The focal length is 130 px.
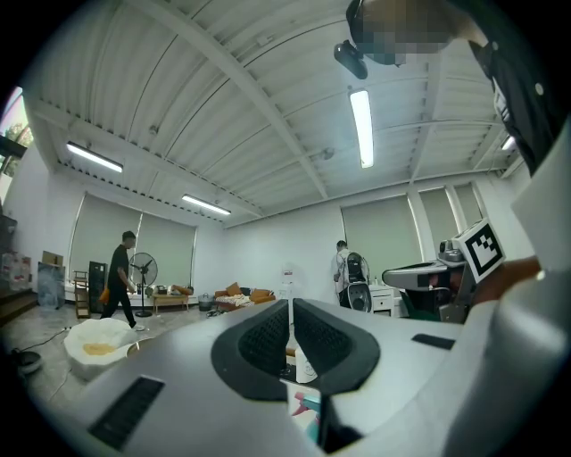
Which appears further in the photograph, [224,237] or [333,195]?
[224,237]

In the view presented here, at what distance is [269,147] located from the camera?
1.792 metres

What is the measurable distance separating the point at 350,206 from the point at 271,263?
2.376 meters

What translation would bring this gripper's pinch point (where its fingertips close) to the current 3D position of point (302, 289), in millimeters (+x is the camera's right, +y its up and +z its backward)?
(336, -1319, -2787)

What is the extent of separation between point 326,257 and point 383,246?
4.010ft

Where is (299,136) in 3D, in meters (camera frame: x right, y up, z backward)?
(0.169, 1.269, -1.609)

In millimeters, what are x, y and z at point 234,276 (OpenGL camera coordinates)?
(-1656, -1478, -3950)

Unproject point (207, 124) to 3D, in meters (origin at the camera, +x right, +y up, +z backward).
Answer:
(-1.004, 1.330, -1.298)

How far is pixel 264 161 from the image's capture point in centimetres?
205.3

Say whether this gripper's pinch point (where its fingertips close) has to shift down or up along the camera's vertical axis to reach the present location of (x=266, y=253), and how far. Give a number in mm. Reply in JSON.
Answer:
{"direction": "down", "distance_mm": 607}

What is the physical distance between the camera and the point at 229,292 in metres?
3.575

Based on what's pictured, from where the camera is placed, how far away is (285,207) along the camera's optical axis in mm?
3408

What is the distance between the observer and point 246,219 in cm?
404.5

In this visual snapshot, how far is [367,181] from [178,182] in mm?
4004

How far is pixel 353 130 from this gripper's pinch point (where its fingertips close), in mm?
2141

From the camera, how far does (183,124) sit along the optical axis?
119.6 centimetres

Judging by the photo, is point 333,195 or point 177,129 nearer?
point 177,129

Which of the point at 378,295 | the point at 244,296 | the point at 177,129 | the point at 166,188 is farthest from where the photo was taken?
the point at 244,296

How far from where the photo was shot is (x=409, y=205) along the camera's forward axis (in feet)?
7.441

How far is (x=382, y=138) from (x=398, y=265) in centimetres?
230.7

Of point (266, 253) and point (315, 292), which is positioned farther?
point (266, 253)

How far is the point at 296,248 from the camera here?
3.181 metres

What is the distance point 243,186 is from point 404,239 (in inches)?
139.11

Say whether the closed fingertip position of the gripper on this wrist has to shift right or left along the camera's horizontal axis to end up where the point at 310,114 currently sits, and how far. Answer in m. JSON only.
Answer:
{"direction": "right", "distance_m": 0.267}

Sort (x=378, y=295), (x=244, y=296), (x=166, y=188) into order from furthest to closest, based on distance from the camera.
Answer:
1. (x=244, y=296)
2. (x=166, y=188)
3. (x=378, y=295)

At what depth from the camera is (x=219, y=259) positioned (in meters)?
4.263

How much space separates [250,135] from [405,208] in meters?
3.209
